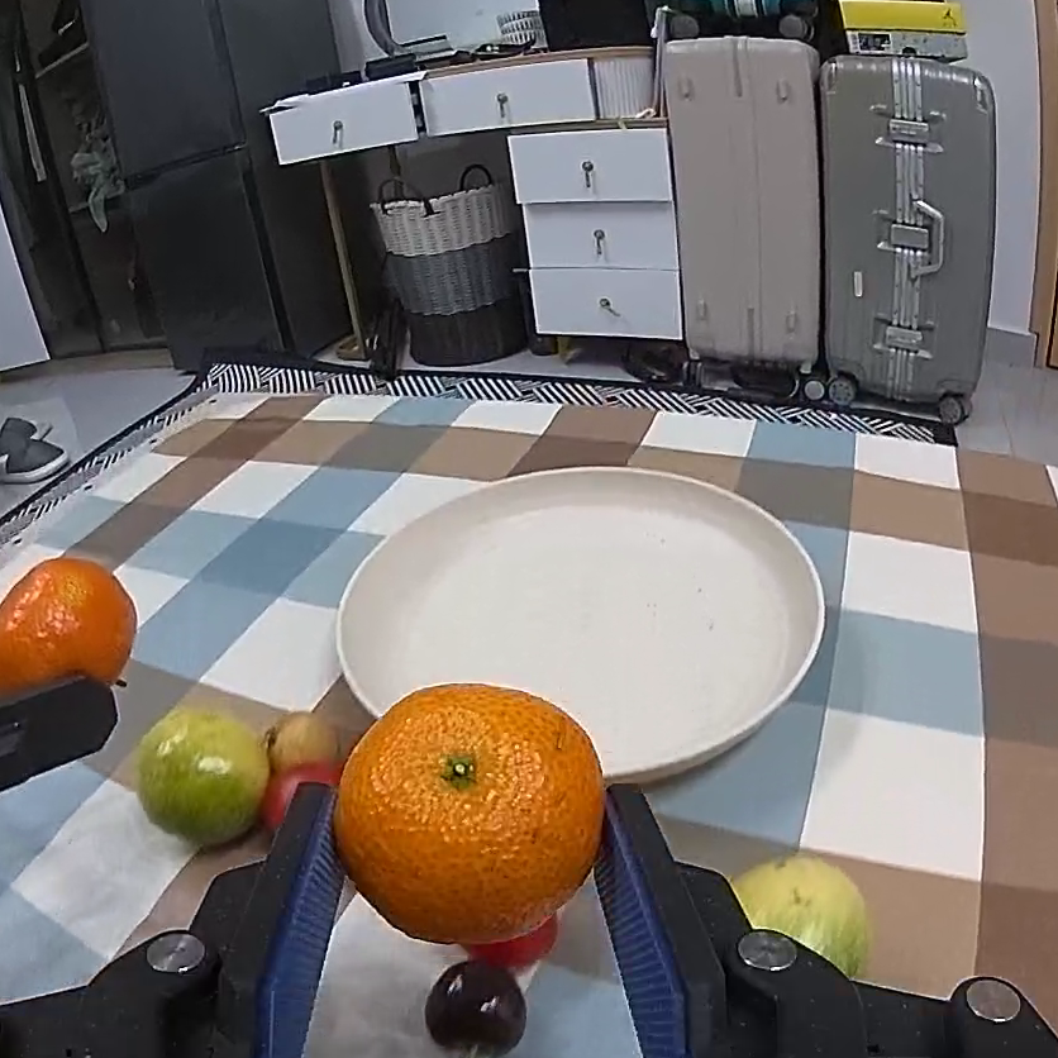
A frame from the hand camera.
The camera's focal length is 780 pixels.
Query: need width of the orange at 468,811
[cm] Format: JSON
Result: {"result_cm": 3.8}
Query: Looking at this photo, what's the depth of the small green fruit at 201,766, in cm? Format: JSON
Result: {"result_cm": 23.8}
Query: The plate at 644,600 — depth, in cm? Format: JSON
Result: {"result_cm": 33.2}
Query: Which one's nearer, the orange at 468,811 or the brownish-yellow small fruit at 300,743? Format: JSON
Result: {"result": "orange"}
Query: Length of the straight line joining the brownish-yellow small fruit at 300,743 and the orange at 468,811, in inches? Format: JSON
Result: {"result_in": 6.9}
